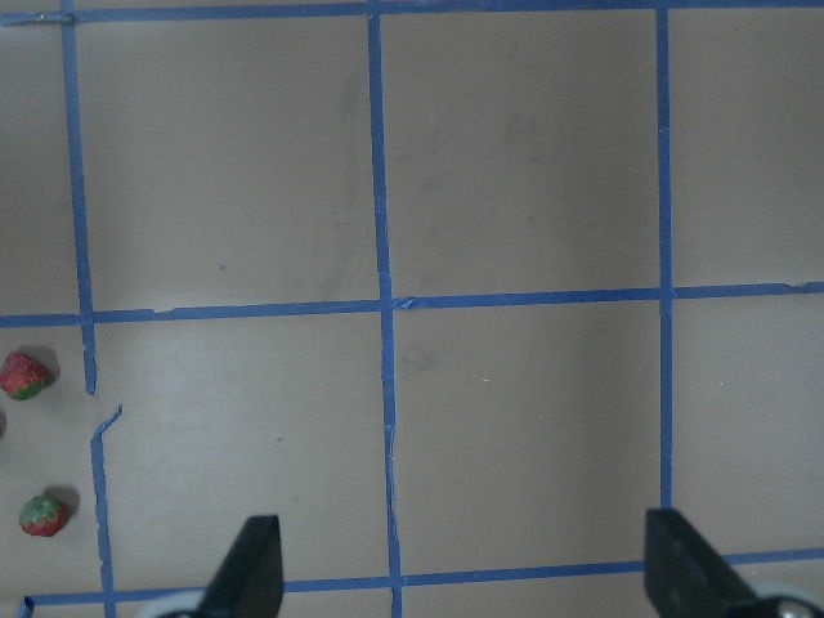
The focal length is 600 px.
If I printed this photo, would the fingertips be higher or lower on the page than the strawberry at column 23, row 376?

Lower

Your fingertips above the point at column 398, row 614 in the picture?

Yes

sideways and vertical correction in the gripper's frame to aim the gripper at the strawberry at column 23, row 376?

Left: 0.326 m, down: 0.027 m

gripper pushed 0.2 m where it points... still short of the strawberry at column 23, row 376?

Yes

